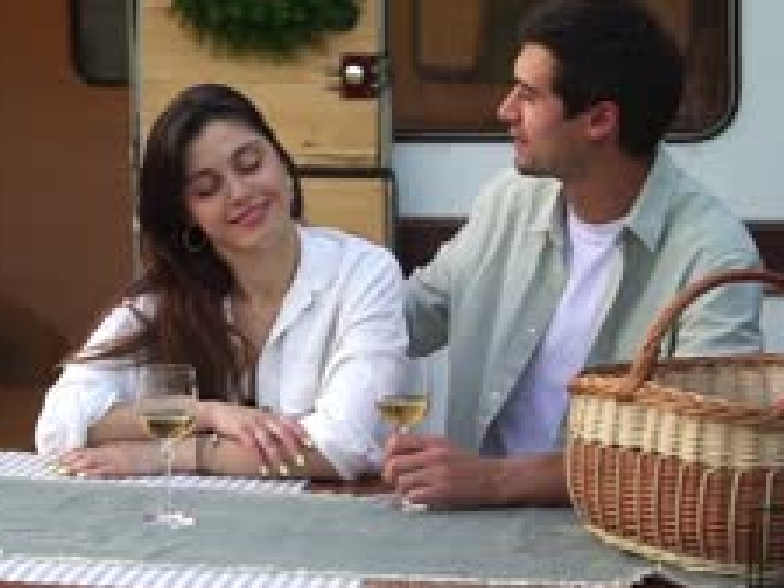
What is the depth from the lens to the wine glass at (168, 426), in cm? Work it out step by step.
Opposite edges: (170, 363), (165, 525)
Physical span parallel to the image plane: about 23.2 cm
Span in the image = sqrt((170 - 165)^2 + (525 - 363)^2) = 162 px
Focal length: about 1940 px
Depth = focal length * physical span / span in the image = 1940 * 23.2 / 162 = 277.8 cm
